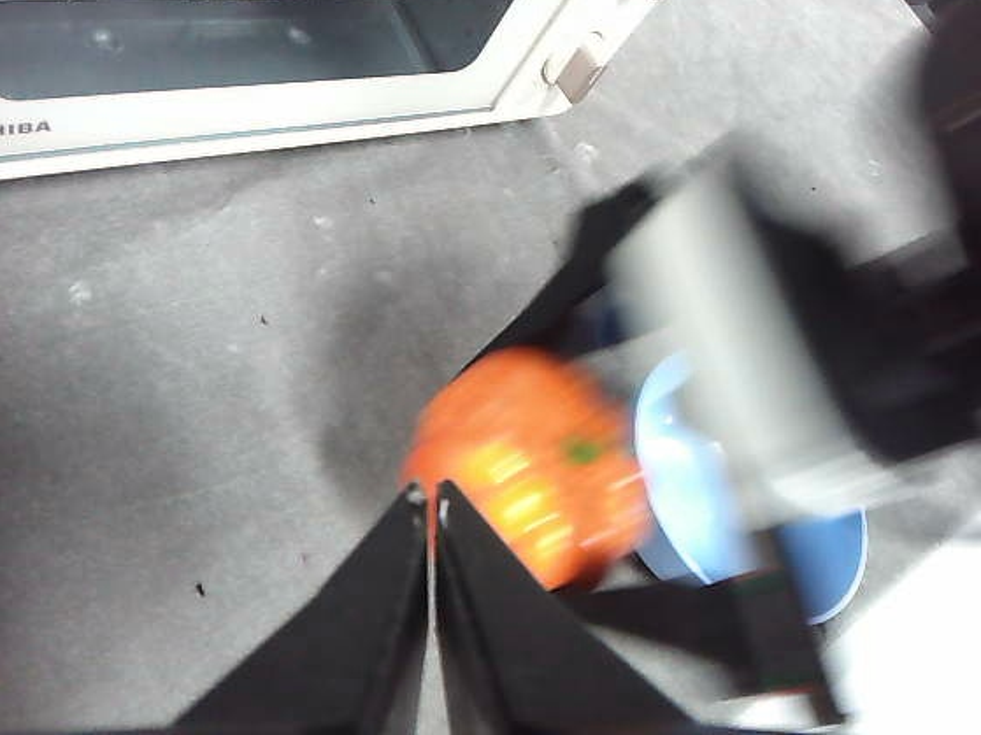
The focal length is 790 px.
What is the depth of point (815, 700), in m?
0.187
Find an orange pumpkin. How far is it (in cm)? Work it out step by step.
Location: (522, 428)
Edge pixels: (443, 390), (643, 536)
Span in the image = sqrt((643 - 443)**2 + (536 - 390)**2) = 248 px
True span ~ 6.9 cm
Distance = focal length * true span / span in the image = 790 * 6.9 / 248 = 22.0 cm
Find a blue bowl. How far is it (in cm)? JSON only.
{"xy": [687, 558], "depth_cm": 34.4}
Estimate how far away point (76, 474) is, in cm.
31.1
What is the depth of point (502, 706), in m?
0.067
